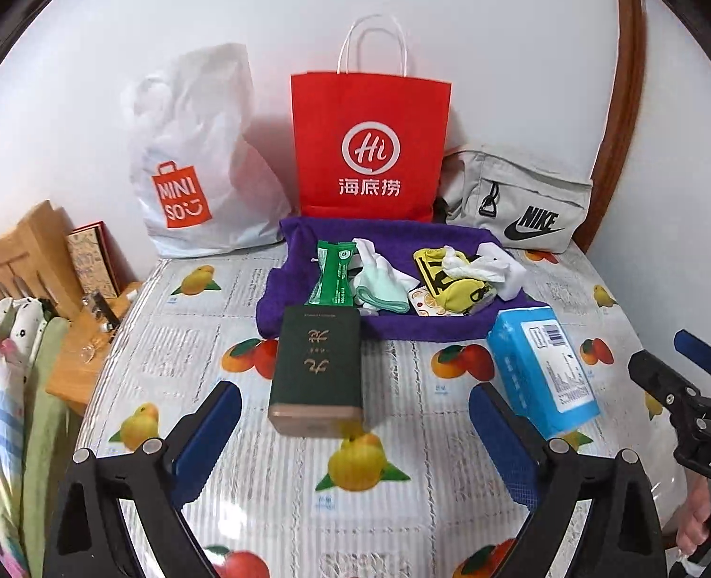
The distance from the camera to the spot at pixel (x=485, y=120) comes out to 47 centimeters.
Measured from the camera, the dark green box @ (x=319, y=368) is 24 centimeters away.
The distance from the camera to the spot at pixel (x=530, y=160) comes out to 44 centimeters.
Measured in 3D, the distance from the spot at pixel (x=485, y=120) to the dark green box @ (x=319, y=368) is 55 centimeters.
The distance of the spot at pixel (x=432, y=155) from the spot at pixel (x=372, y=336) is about 29 centimeters.
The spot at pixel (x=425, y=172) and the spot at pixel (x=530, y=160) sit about 23 centimeters from each other.
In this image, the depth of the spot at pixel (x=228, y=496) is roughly 20 centimeters.
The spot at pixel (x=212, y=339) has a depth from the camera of 33 centimeters.
